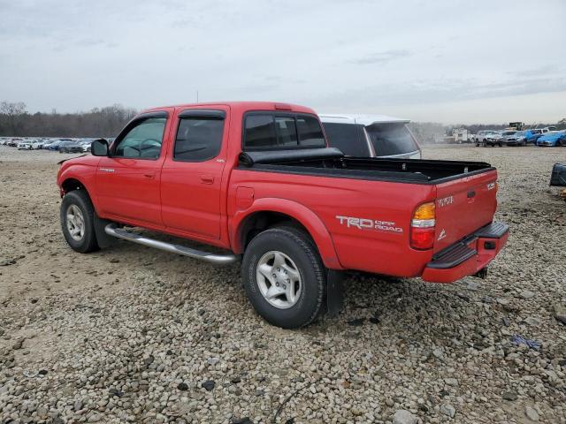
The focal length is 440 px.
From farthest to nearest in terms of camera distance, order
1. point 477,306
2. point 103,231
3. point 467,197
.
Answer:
point 103,231
point 477,306
point 467,197

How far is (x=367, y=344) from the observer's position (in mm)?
3574

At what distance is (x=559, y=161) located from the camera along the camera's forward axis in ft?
66.2

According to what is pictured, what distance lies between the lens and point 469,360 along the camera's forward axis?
3.33 m

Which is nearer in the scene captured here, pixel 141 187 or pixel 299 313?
pixel 299 313

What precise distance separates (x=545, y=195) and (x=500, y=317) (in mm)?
7480

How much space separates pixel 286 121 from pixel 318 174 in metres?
1.53

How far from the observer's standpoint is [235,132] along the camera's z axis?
4125mm

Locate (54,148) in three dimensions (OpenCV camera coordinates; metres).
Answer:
(-28.35, -7.84, 54.94)

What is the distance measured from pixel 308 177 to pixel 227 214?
0.94 meters

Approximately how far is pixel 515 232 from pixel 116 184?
5.75m

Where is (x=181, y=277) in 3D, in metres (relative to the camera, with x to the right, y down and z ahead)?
(-1.13, 0.73, 4.94)

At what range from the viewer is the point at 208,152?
4270 millimetres

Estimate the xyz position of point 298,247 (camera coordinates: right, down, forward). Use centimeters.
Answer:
(12, 29, 353)

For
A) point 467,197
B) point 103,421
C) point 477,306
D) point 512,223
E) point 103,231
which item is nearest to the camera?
point 103,421

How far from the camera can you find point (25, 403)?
2.83 meters

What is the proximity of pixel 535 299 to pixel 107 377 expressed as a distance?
12.9 feet

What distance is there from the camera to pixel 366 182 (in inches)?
125

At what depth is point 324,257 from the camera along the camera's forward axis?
3424 millimetres

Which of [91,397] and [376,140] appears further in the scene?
[376,140]

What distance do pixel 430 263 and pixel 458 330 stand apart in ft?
3.48

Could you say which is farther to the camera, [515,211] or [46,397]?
[515,211]

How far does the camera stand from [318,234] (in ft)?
11.1
